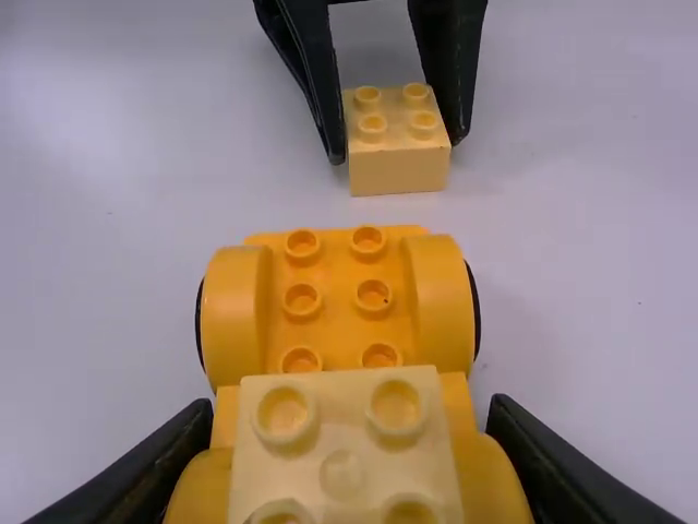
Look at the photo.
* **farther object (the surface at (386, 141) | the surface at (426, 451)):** the surface at (386, 141)
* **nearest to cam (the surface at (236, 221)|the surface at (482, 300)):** the surface at (482, 300)
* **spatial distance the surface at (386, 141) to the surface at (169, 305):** 81mm
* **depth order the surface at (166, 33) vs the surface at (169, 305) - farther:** the surface at (166, 33)
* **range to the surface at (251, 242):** 109mm
